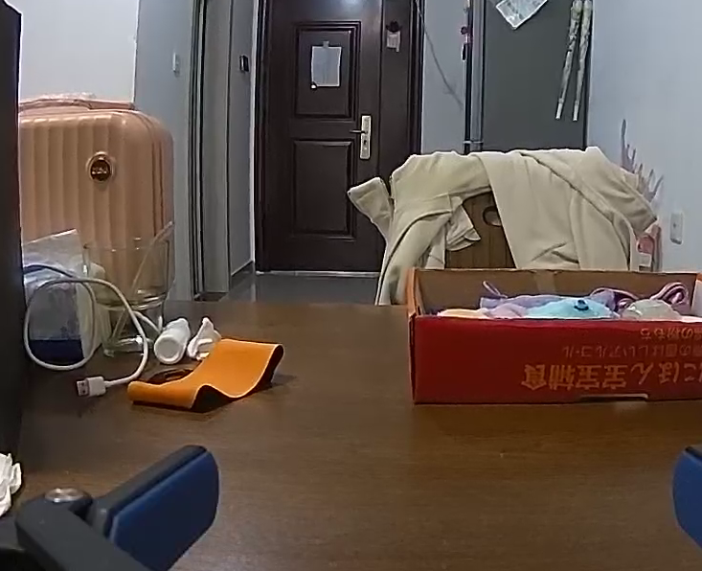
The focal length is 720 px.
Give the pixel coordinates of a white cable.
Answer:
(94, 386)

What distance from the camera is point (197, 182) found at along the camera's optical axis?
4160mm

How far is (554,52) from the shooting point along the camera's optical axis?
10.282ft

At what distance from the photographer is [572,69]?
3.14 m

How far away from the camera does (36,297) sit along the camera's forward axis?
0.64 metres

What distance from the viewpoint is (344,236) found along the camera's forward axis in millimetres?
5168

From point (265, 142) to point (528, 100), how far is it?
239.6 centimetres

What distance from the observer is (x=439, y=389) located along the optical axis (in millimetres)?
555

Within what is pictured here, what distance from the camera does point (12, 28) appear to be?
1.803 feet

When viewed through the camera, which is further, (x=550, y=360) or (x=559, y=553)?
(x=550, y=360)

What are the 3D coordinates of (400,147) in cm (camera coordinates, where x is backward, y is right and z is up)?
(-503.4, 34.5, 98.6)

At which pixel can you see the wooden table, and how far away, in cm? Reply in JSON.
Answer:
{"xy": [451, 499], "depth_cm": 40.4}

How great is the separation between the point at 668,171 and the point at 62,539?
2333 mm

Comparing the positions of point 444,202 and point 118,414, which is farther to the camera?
point 444,202

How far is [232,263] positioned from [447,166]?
11.593ft

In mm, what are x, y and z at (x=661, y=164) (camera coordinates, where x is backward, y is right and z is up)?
(-2181, 1016, 403)

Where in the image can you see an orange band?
(212, 372)

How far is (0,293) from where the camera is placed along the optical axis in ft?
1.59

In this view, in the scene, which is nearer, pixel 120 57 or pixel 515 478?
pixel 515 478

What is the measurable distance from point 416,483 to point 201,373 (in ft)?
0.83

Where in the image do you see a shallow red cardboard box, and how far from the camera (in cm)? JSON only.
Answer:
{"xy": [596, 370], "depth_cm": 53.8}
